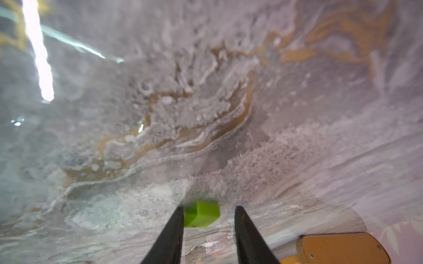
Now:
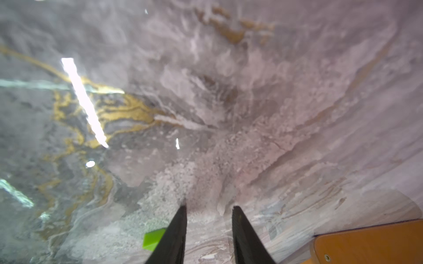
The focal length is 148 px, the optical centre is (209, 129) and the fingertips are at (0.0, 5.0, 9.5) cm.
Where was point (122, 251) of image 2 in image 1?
[138, 223]
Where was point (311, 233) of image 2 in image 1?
[298, 234]
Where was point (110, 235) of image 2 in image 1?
[150, 198]
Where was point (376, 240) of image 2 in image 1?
[341, 245]
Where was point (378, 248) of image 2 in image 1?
[343, 251]
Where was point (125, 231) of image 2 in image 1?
[172, 196]
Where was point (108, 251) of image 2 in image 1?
[123, 220]
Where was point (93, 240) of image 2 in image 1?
[124, 201]
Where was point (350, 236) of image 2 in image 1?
[325, 239]
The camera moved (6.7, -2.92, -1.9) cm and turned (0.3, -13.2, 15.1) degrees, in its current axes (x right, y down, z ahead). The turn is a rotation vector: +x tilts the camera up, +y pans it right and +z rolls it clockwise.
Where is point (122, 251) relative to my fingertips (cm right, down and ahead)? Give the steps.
Match in image 1: (138, 223)
Lens distortion: small
Corrected for the turn = (138, 223) rotated by (-0.3, 13.2, -15.1) degrees = (201, 229)
Shift in x = 201 - 122 = 79 px
Pixels from centre = 201 - 209 = -8 px
Depth = (focal length × move right - pixels from centre × move ahead) / shift = (148 × 6.7 - (-8) × (-1.9)) / 79 = (991.6 - 15.2) / 79 = 976.4 / 79 = 12.4 cm
Right of the camera ≈ -7.3 cm
Down from the camera ≈ 9.6 cm
Offset = (right, down, depth) - fingertips = (-7.3, 9.6, 12.4) - (0.0, 5.0, 9.5) = (-7.3, 4.6, 2.9) cm
Between the fingers? no
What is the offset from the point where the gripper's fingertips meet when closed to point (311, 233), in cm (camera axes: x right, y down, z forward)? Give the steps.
Match in image 1: (298, 234)
Lens distortion: small
Corrected for the turn = (298, 234) rotated by (-0.3, 13.2, -15.1) degrees = (386, 221)
Shift in x = 386 - 311 = 75 px
Pixels from centre = 386 - 209 = 177 px
Depth = (focal length × move right - pixels from centre × move ahead) / shift = (148 × 6.7 - 177 × (-1.9)) / 75 = (991.6 - (-336.3)) / 75 = 1327.9 / 75 = 17.7 cm
Right of the camera ≈ 12.2 cm
Down from the camera ≈ 11.6 cm
Offset = (right, down, depth) - fingertips = (12.2, 11.6, 17.7) - (0.0, 5.0, 9.5) = (12.2, 6.6, 8.2) cm
Between the fingers? no
